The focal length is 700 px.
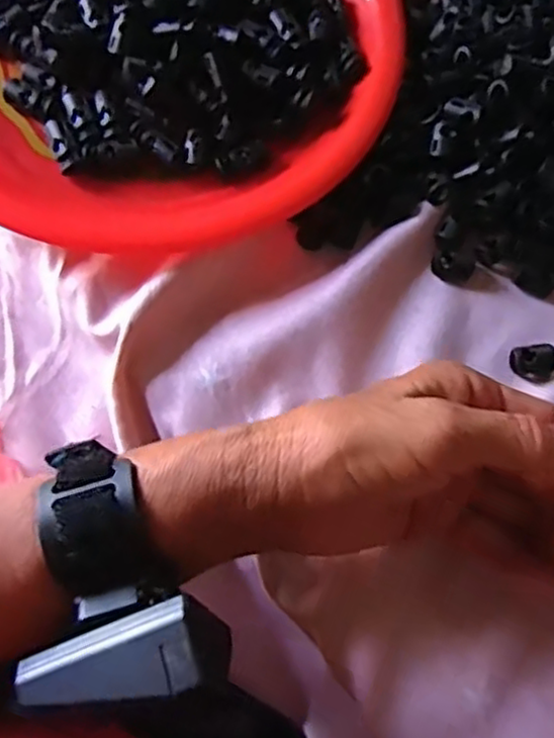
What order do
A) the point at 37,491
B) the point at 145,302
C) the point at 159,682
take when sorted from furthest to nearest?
the point at 145,302, the point at 37,491, the point at 159,682

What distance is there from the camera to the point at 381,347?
0.33 metres

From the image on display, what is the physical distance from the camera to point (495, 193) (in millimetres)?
338

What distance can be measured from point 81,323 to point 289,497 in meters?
0.14

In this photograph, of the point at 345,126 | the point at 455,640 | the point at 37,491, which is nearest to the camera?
the point at 37,491

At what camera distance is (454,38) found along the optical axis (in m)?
0.36

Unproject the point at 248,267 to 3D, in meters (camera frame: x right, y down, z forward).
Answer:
(-0.014, -0.049, 0.337)

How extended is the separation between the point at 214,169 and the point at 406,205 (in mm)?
98

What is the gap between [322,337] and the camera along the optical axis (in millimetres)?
323

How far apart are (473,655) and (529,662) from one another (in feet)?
0.07

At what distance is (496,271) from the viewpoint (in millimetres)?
344

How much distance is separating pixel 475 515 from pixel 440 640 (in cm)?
5.3

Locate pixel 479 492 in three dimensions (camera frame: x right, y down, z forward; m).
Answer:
(0.083, 0.050, 0.285)

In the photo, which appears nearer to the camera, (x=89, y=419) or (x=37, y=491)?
(x=37, y=491)

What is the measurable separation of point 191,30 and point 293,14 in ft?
0.18

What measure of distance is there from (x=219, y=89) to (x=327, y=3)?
0.268 feet

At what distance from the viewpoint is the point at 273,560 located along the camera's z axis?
0.30 meters

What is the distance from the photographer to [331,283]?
0.33 metres

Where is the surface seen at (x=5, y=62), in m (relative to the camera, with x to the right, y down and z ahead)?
(-0.141, -0.160, 0.365)

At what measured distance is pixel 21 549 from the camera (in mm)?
249

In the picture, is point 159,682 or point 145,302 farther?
point 145,302

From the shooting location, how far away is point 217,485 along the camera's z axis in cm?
24.7
